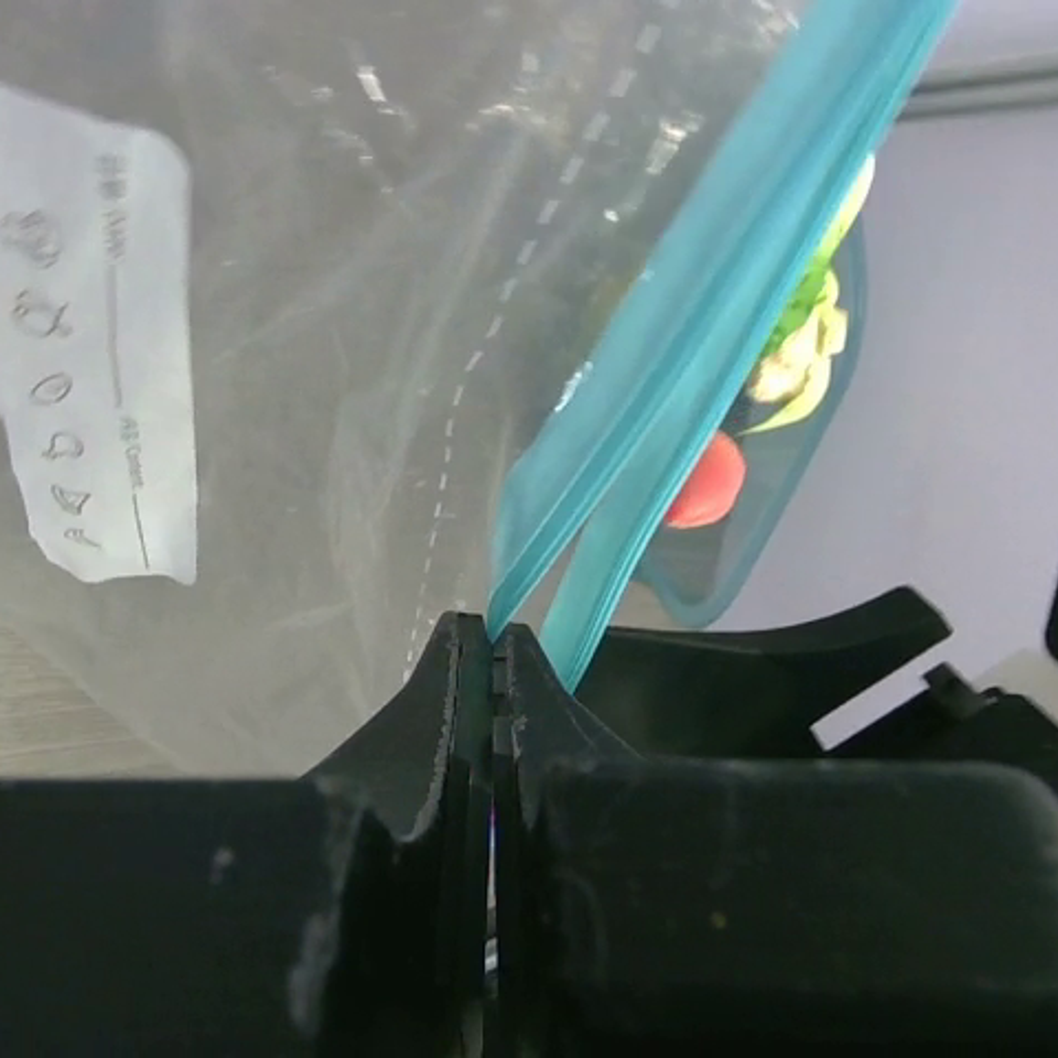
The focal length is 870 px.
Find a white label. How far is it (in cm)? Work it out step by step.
Location: (76, 221)
Edges: (72, 109), (82, 578)
Size in the image = sqrt((82 - 72)**2 + (578 - 109)**2) = 469 px
Real size ~ 17.3 cm
Distance = focal length * real size / size in the image = 870 * 17.3 / 469 = 32.1 cm
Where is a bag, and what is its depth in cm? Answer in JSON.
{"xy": [247, 307], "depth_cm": 34.2}
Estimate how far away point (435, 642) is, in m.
0.135
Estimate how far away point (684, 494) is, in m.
0.594
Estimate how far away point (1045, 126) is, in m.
0.674
